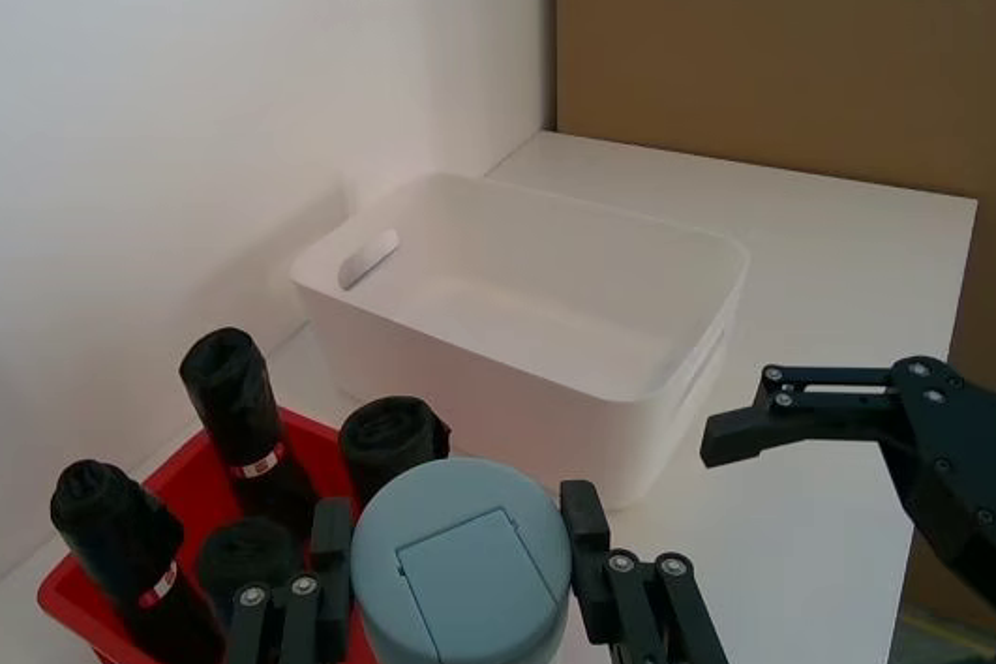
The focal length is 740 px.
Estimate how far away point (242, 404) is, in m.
0.398
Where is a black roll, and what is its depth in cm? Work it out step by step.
Pixel: (392, 436)
Endpoints: (345, 465), (433, 415)
Size in the image = √((433 − 345)² + (465 − 415)²) = 101 px
Real size ≈ 4.7 cm
Depth = focal length × real size ÷ size in the image = 740 × 4.7 ÷ 101 = 34.4 cm
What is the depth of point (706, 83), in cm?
85.7
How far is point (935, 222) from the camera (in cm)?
74.0
